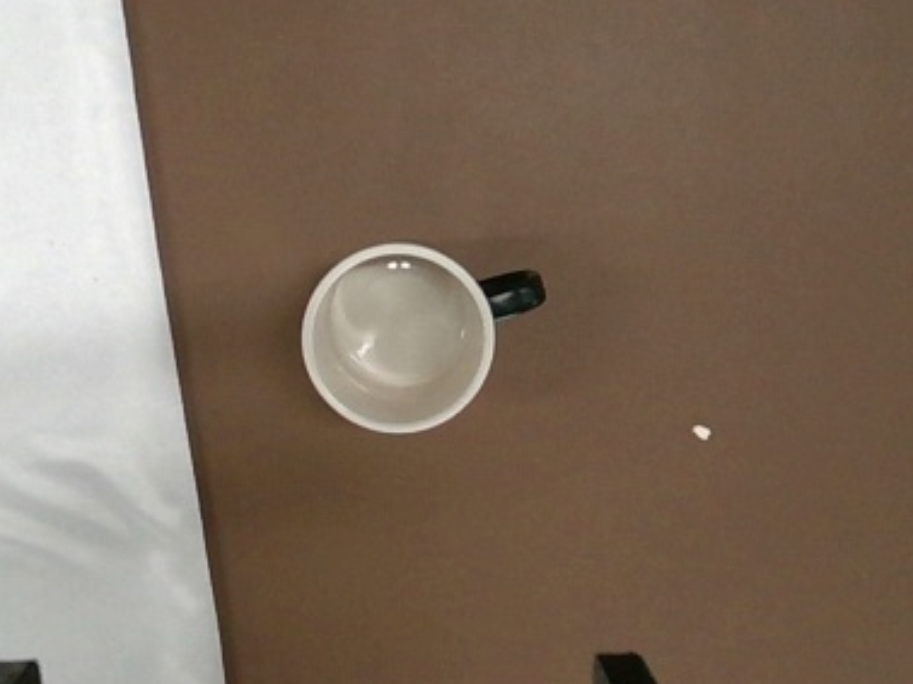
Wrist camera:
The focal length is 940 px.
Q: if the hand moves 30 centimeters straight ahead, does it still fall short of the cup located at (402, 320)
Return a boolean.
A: True
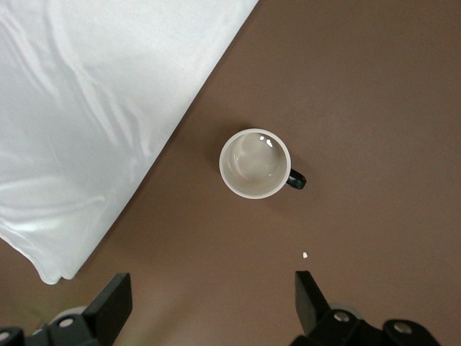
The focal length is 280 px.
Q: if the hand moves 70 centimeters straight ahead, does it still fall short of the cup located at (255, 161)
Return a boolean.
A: False
